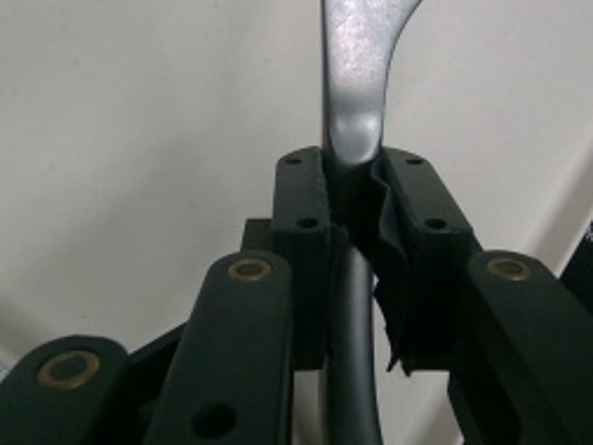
Query: Please report the distance between the lens and the knife at x=363, y=76. (in millimetres)
Result: ~98 millimetres.
Query: Quick one: depth of pixel x=507, y=271 (millimetres)?
Result: ~75 millimetres.
Query: For this image, determine the depth of pixel x=427, y=276. (in millimetres)
Result: ~79 millimetres.
Query: depth from camera for pixel x=354, y=295
(in millimetres)
Result: ~100 millimetres.
Query: Let me know the depth of pixel x=142, y=321. (in millimetres)
Result: ~128 millimetres.
Query: Looking at this photo, is pixel x=514, y=286 or pixel x=22, y=217 farther from where the picture was taken?
Result: Pixel x=22, y=217.
